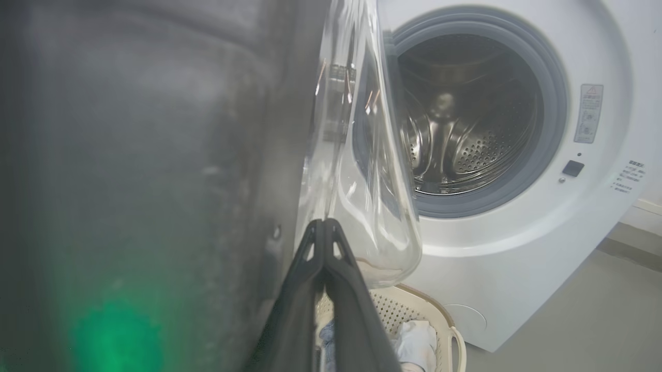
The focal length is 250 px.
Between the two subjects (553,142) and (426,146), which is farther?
(426,146)

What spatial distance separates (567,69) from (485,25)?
0.121 m

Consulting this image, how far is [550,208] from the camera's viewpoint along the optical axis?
39.6 cm

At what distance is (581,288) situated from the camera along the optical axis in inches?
30.97

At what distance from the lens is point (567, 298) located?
740mm

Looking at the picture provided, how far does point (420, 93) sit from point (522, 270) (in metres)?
0.357

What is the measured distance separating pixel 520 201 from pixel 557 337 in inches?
19.58

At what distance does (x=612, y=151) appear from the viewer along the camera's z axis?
12.97 inches

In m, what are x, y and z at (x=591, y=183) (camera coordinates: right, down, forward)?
(0.379, 0.005, 0.355)

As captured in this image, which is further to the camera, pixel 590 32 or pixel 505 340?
pixel 505 340

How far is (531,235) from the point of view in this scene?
0.414 metres

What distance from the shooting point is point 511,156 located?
0.403m

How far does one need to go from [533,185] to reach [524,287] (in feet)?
0.648

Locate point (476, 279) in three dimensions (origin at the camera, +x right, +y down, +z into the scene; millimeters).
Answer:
(280, 190, 481)

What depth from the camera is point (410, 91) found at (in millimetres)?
437

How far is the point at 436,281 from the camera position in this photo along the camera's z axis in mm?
517
